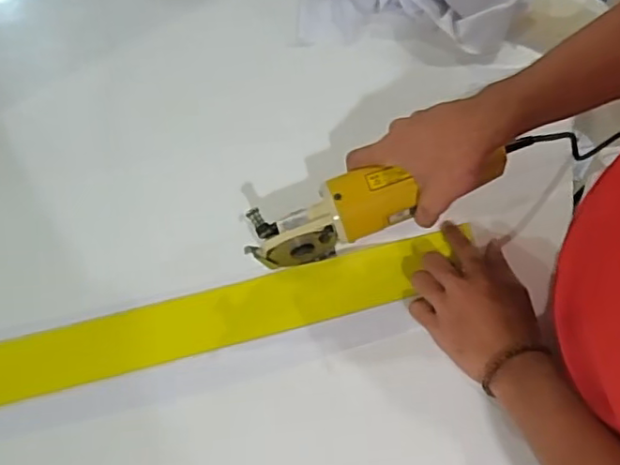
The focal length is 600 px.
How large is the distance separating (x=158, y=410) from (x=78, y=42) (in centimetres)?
44.7

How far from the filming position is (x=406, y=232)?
1.974 feet

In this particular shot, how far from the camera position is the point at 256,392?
1.809ft

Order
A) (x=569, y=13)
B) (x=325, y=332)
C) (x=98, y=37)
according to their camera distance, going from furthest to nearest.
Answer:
(x=98, y=37) > (x=569, y=13) > (x=325, y=332)

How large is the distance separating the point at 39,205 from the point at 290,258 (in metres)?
0.29

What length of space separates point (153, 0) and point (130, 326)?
1.354 ft

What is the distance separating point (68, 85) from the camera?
27.77 inches

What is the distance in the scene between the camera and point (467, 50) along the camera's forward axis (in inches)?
26.89

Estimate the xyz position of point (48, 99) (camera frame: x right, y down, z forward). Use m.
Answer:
(-0.292, -0.150, 0.693)

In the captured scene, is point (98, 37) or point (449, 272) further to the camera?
point (98, 37)

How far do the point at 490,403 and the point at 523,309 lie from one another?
0.297 feet

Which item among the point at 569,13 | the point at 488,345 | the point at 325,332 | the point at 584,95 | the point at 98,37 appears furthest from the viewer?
the point at 98,37

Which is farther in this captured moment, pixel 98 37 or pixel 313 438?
pixel 98 37

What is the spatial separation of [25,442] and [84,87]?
1.264 feet

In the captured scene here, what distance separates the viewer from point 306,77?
69.5cm

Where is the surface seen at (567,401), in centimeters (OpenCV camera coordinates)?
(19.4, 12.6, 44.6)

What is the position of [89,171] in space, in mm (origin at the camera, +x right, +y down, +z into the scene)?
(-240, -68, 678)

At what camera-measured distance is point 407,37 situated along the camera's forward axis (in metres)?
0.70

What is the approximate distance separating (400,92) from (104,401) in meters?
0.44

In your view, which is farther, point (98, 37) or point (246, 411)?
point (98, 37)

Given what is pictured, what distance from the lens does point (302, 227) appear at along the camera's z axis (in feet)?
1.75

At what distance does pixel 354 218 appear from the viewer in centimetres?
53.3

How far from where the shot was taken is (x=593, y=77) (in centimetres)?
42.9
